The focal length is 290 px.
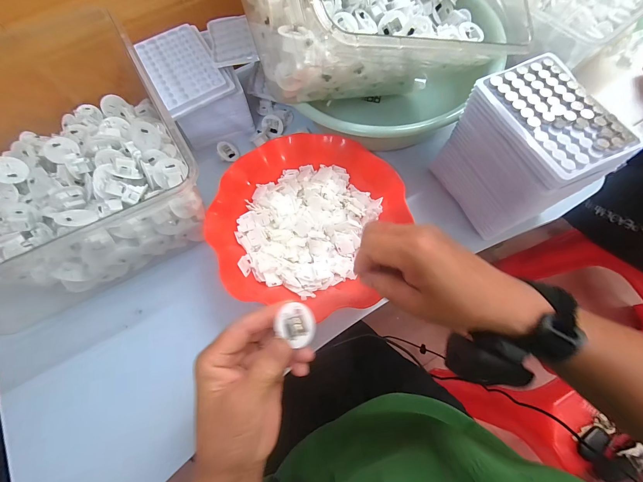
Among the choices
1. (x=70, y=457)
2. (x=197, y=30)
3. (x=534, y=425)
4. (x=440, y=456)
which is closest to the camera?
(x=440, y=456)

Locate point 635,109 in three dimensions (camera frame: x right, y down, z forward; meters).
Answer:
(0.567, -0.238, 0.518)

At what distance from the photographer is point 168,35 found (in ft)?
1.283

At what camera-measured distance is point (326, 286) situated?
339 millimetres

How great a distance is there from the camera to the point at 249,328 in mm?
216

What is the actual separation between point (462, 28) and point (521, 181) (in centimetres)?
22.1

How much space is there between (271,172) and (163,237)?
0.494 feet

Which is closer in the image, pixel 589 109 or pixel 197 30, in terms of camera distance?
pixel 589 109

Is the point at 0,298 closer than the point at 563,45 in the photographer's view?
Yes

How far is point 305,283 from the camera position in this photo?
34.4 centimetres

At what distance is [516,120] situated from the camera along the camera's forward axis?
269mm

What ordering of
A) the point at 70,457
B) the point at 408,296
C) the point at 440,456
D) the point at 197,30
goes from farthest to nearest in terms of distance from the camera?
the point at 197,30, the point at 70,457, the point at 440,456, the point at 408,296

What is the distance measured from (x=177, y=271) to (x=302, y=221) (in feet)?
0.574

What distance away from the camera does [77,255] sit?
302 millimetres

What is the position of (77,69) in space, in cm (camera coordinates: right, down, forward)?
(-34.0, -23.9, 40.1)

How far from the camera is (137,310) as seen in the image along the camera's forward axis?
35.0 centimetres

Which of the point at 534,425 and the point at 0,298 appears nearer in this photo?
the point at 0,298

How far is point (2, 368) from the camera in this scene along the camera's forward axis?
0.318 meters

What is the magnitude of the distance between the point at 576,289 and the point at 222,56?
1419 mm

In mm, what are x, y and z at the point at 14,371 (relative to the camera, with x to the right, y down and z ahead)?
(-334, 142, 313)

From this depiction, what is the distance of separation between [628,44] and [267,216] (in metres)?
0.739

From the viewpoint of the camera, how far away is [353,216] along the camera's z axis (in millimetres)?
372

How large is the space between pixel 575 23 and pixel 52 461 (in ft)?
2.593
